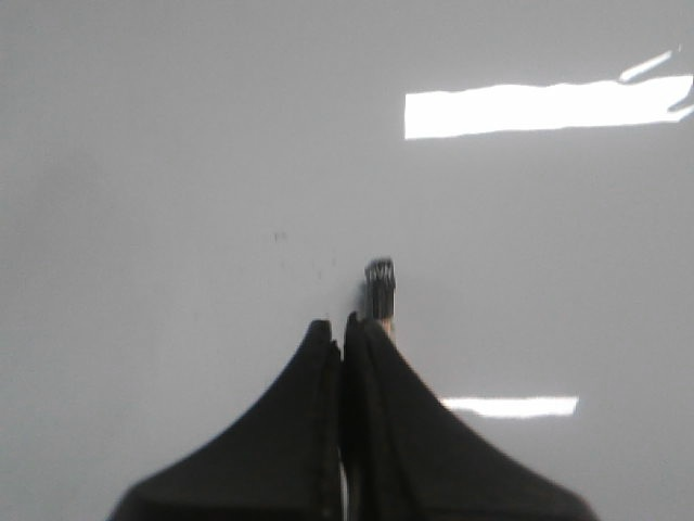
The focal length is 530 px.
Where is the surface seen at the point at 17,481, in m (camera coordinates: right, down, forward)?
(-0.217, 0.161, 0.350)

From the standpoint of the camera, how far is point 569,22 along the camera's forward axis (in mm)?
454

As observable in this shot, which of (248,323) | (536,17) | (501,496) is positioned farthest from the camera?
(536,17)

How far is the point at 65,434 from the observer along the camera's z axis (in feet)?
1.180

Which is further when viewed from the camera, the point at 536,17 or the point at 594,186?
the point at 536,17

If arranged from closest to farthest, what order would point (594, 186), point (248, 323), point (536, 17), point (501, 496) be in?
point (501, 496) → point (248, 323) → point (594, 186) → point (536, 17)

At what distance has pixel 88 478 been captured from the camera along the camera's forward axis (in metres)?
0.350

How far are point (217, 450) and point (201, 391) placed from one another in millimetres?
322

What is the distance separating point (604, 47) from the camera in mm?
447

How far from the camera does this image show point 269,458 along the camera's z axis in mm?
65

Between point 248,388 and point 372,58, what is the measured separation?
28.1cm

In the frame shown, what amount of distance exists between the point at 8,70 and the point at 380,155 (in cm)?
32.5

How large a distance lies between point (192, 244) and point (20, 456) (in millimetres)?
179

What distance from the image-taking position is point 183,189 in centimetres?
41.8

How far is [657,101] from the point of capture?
0.432 m

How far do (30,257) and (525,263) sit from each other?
0.369 metres

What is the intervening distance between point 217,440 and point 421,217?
34.6 centimetres

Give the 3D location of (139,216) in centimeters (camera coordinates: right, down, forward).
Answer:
(-16.1, -1.5, 41.1)

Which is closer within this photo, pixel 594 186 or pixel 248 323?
pixel 248 323

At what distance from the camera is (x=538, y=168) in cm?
41.7

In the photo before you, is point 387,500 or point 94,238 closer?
point 387,500

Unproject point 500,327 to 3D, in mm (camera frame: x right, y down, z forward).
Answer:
(108, 64, 378)

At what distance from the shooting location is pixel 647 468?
346 millimetres
